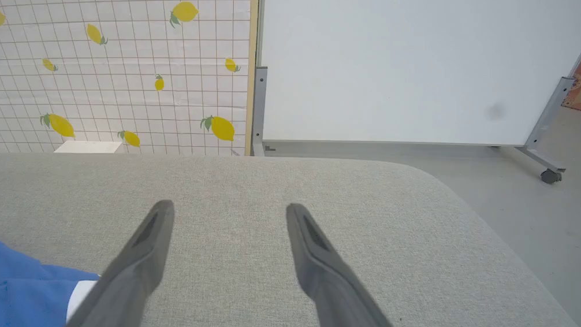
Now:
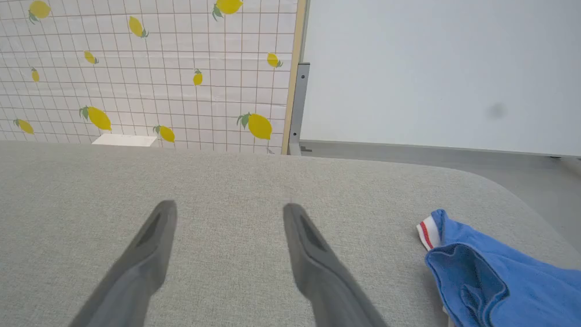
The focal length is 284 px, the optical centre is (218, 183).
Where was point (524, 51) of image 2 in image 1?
[458, 51]
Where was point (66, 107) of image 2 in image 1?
[26, 115]
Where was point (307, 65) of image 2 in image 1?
[265, 69]
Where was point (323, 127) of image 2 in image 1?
[283, 127]
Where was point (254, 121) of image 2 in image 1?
[217, 124]
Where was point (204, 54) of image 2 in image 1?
[164, 60]
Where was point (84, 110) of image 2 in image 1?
[45, 118]
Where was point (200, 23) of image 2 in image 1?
[158, 31]
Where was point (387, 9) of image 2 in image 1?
[334, 16]
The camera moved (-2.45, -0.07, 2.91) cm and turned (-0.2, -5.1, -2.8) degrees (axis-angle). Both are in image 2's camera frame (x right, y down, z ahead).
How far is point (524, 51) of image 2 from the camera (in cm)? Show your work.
In image 1: (458, 51)
Lens distortion: too large to triangulate
Estimated depth ≈ 74.5 cm
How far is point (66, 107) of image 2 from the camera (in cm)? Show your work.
In image 1: (26, 115)
Lens distortion: small
With the camera's turn undone = (26, 115) rotated by (0.2, 5.1, 2.8) degrees = (64, 109)
Disparity in x = 64 - 66 = -2 px, too small to triangulate
Estimated depth ≈ 94.2 cm
